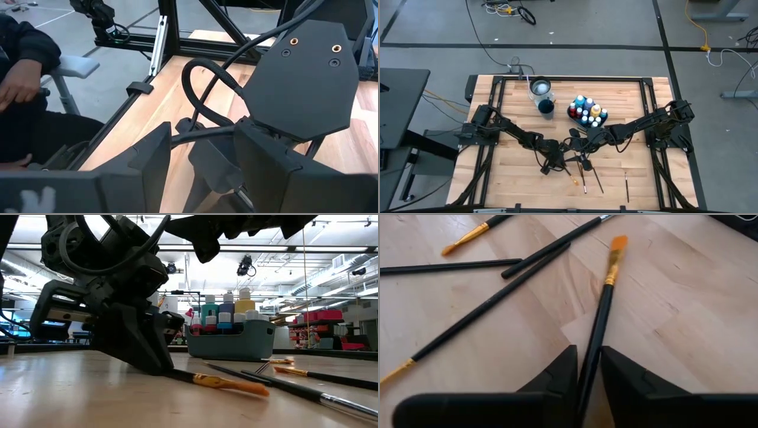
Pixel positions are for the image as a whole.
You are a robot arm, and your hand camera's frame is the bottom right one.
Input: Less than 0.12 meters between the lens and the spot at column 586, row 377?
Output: Yes.
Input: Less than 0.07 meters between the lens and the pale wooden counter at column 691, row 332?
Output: No.
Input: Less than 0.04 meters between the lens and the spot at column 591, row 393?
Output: No.
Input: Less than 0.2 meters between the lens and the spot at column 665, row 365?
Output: Yes.
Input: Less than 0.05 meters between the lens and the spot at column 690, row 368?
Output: No.
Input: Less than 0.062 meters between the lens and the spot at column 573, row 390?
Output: No.
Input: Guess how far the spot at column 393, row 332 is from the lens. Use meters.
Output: 0.096 meters.
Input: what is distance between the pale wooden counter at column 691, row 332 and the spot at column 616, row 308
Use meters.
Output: 0.041 meters.
